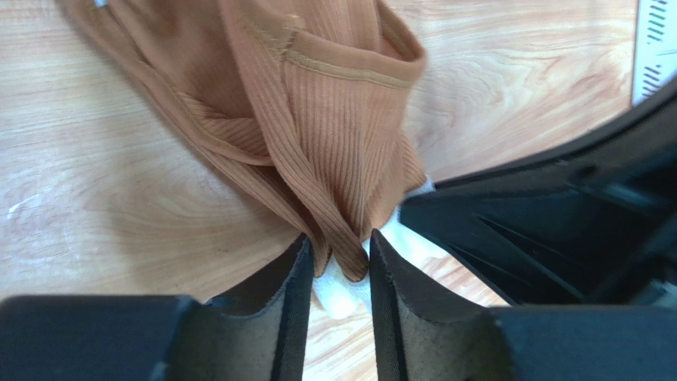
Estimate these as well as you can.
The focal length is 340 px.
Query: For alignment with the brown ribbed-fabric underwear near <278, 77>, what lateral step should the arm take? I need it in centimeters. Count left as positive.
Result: +2.1
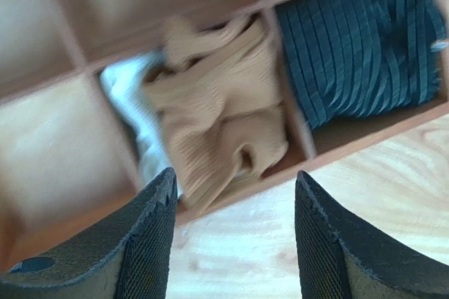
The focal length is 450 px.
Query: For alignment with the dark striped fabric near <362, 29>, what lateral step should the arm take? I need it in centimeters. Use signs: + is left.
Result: -5.7
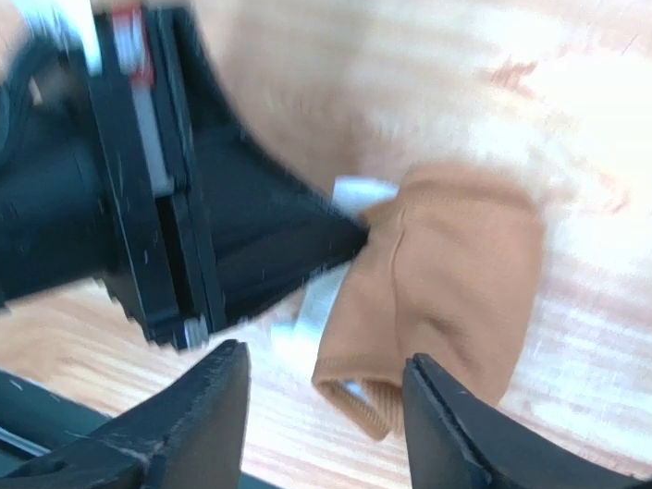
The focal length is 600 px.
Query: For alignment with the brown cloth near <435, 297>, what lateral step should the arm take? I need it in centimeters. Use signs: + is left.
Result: -3.9
